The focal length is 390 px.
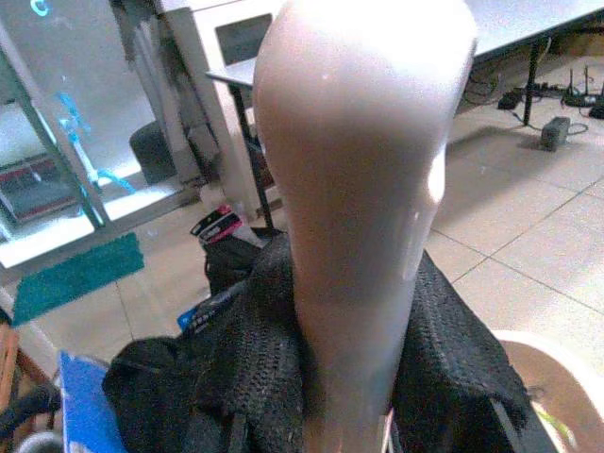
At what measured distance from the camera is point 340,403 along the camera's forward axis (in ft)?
0.228

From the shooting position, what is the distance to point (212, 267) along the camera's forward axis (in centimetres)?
97.0

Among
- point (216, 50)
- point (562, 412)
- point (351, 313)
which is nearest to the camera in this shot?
point (351, 313)

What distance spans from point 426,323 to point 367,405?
2.0 cm

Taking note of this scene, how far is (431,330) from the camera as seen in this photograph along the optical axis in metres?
0.061

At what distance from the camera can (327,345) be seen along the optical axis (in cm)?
6.2

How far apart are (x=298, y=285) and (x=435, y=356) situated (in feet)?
0.076

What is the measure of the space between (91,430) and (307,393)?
66.9 cm

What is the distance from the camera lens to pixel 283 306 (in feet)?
0.213

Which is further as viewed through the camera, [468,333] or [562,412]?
[562,412]

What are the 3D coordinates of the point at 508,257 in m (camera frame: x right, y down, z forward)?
(0.593, 0.087, 1.124)

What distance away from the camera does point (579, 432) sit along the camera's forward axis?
43.3cm

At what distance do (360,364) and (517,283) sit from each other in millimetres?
1134

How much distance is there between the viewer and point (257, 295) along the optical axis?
0.218 feet

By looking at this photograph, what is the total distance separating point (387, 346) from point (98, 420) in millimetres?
717

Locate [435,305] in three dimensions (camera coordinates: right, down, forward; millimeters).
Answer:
(22, 13, 65)

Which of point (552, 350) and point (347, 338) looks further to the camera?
point (552, 350)

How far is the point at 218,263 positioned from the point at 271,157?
0.931m

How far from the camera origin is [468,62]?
0.203 ft

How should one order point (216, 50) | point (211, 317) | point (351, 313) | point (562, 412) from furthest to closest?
point (216, 50) → point (211, 317) → point (562, 412) → point (351, 313)

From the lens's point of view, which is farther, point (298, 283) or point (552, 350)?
point (552, 350)

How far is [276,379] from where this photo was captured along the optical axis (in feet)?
0.185

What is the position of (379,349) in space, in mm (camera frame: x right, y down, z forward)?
(12, 19, 61)
